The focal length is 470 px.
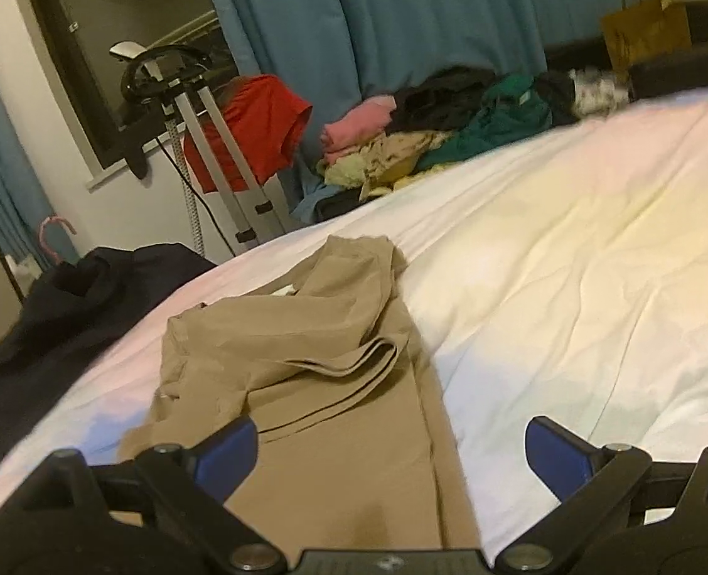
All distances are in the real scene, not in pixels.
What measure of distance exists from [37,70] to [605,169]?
1963mm

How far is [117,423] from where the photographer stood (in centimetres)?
44.3

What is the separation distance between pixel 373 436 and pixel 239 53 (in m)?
1.378

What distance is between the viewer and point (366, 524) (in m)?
0.240

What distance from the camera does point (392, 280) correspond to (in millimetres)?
404

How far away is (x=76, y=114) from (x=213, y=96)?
34.16 inches

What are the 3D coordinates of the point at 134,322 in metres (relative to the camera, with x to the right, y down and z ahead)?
(-0.309, 0.046, 0.600)

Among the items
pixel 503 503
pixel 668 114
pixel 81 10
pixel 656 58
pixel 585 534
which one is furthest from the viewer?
pixel 81 10

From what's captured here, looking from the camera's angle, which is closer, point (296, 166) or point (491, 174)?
point (491, 174)

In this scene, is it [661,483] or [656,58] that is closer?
[661,483]

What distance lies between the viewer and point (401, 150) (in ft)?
3.873

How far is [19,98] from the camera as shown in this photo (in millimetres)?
1417

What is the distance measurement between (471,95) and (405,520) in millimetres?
1208

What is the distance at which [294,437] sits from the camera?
1.049 ft

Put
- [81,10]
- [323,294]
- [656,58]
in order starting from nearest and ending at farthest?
[323,294]
[656,58]
[81,10]

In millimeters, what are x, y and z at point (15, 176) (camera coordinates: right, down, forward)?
(-1383, -465, 1485)

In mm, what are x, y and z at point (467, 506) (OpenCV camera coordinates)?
(60, 119, 228)

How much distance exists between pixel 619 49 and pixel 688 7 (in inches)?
11.93

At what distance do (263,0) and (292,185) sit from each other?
2.046ft

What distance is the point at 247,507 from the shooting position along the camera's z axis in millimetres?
282

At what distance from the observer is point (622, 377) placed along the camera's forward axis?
10.18 inches

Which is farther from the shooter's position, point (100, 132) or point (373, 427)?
point (100, 132)

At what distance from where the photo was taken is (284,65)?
1348mm
